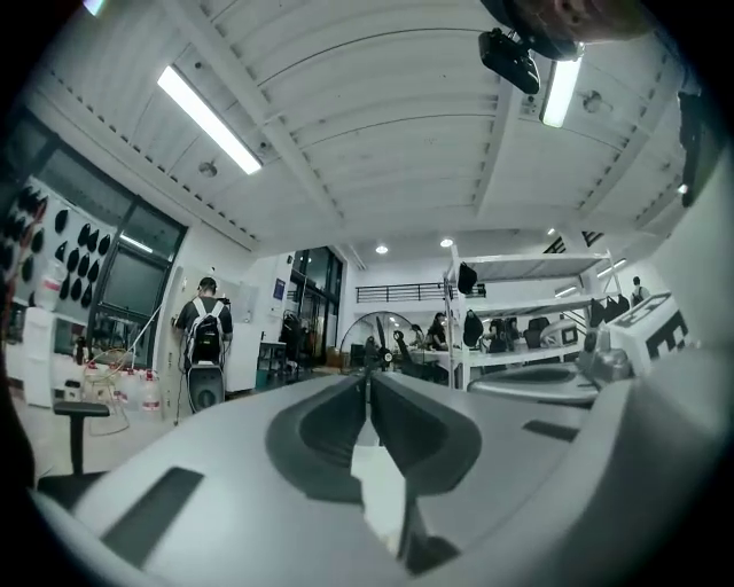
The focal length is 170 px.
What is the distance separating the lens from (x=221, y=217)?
2206mm

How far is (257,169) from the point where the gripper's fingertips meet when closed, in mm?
1845

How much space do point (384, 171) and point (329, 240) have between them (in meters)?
1.30

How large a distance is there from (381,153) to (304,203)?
1217 mm

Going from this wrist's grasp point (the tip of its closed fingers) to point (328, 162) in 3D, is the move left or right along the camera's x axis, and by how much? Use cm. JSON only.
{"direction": "left", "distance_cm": 40.0}

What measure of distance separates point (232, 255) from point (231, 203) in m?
0.91

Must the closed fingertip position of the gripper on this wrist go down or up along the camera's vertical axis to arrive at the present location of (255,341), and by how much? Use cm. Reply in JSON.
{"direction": "down", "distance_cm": 78.7}

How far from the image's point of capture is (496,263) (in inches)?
52.34

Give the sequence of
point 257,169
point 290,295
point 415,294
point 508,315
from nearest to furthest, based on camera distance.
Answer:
point 257,169 < point 508,315 < point 290,295 < point 415,294

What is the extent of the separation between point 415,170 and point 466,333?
1.69 metres

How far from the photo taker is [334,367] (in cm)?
525.1

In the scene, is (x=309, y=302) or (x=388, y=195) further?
(x=309, y=302)

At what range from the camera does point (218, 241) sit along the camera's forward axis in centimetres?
226.0

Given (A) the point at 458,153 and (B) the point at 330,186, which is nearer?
(A) the point at 458,153

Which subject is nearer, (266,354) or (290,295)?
(266,354)

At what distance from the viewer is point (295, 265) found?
4.81m

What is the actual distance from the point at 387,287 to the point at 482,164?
661.3 centimetres

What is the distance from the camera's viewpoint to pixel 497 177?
53.89 inches

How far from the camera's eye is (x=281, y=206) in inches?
85.61

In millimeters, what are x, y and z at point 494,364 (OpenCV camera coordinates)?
(963, 562, 1061)

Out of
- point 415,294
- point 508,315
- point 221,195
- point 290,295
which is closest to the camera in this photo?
point 508,315

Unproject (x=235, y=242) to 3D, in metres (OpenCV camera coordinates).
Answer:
(-2.302, -0.826, 2.584)

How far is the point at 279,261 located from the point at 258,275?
27.83 inches

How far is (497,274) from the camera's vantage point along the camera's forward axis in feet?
5.33

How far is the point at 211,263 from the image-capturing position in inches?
84.25

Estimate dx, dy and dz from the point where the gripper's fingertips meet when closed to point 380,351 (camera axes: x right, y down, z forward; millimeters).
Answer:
(109, 465, 1277)

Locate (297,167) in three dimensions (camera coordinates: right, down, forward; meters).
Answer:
(-0.671, -1.191, 1.430)
